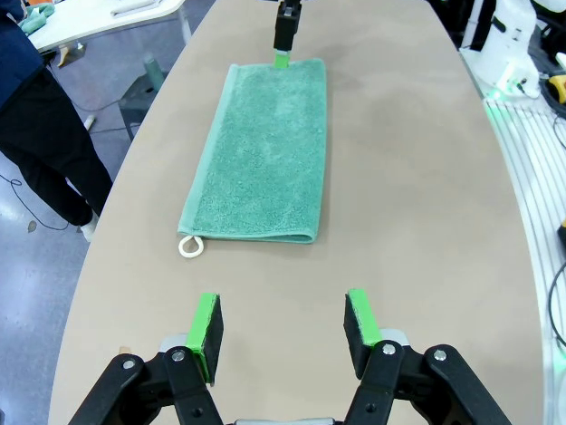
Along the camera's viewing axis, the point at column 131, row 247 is 39.6 centimetres out.
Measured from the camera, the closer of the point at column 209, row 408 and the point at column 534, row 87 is the point at column 209, row 408.
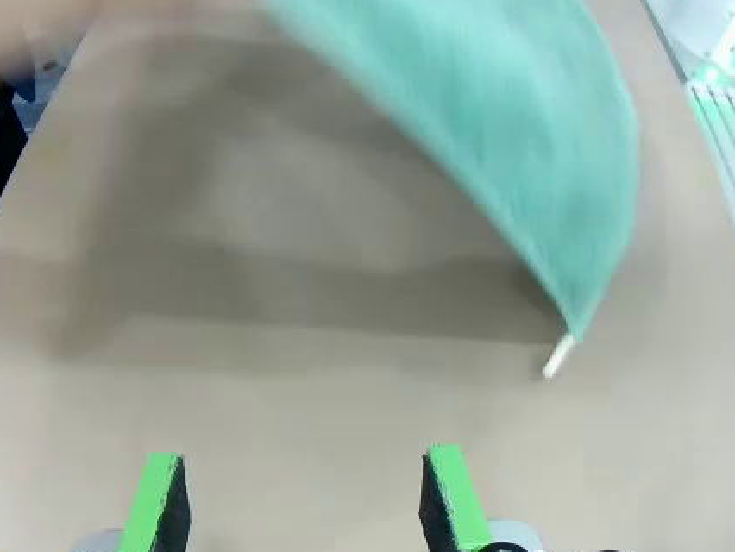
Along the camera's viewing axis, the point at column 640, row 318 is 39.8 centimetres out.
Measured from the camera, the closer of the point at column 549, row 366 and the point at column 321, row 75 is the point at column 549, row 366.
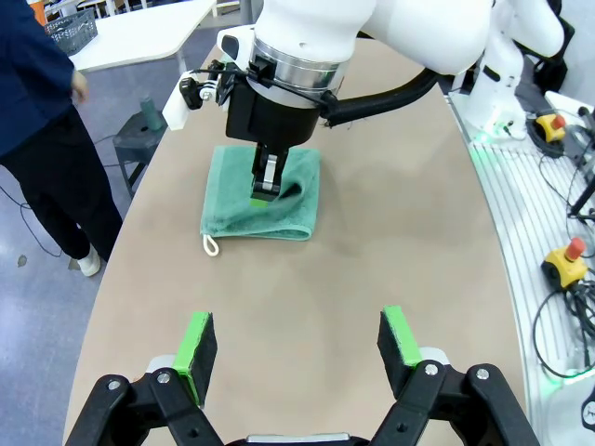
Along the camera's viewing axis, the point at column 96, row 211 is 99.3 centimetres out.
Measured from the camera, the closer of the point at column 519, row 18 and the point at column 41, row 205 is the point at column 519, row 18.
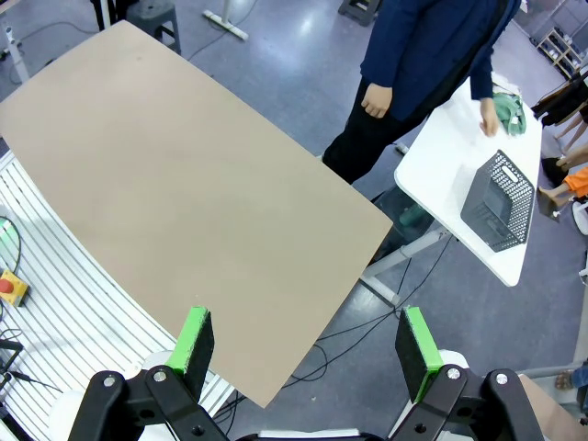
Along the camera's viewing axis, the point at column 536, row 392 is 96.1 centimetres out.
